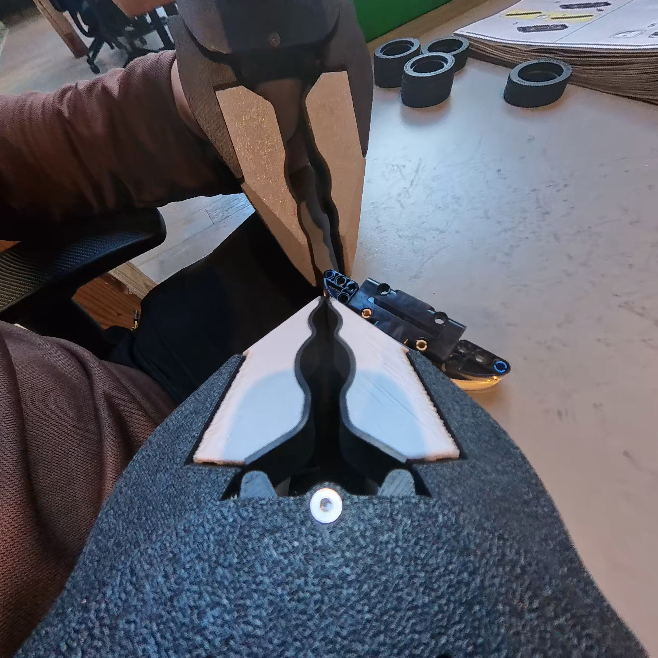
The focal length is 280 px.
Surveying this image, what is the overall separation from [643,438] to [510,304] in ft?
0.241

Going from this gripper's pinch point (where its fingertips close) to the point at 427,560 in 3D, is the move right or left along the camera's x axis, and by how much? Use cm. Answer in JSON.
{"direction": "right", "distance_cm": 1.6}

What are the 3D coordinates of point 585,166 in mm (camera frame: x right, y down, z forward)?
(169, -107, 181)

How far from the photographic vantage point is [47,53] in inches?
139.47

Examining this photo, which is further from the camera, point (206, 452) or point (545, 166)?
point (545, 166)

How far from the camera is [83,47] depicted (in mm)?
3212

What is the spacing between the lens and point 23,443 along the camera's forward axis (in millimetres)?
131

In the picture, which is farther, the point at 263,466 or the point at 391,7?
the point at 391,7

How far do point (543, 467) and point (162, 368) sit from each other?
0.899 feet

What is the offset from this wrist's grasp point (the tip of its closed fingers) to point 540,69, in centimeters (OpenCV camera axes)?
(17.2, -19.7, 7.2)

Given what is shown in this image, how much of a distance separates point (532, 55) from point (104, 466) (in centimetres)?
42.9

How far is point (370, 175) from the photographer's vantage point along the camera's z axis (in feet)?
0.712

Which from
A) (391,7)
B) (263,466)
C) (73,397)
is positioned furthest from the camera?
(391,7)

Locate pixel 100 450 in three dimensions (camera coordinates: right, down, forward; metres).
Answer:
(-0.124, 0.066, 0.150)

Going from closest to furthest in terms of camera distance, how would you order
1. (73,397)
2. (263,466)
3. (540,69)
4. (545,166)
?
(263,466)
(73,397)
(545,166)
(540,69)

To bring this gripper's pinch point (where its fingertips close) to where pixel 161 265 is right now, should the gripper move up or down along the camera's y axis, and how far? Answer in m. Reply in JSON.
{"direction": "up", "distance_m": 0.271}

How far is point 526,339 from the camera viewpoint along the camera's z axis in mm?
137

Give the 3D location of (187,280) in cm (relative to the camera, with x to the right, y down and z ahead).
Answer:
(-14.8, -5.0, 28.9)

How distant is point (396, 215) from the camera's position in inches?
7.56

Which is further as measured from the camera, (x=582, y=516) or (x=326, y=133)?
(x=326, y=133)

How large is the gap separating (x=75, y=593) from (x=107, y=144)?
0.276m

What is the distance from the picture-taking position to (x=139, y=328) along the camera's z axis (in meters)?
0.277

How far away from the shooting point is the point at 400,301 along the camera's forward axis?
0.469 ft

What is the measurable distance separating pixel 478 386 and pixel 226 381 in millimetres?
104

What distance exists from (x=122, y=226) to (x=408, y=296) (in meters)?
0.288

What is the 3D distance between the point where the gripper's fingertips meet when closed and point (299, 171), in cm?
13.5

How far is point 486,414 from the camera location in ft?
0.252
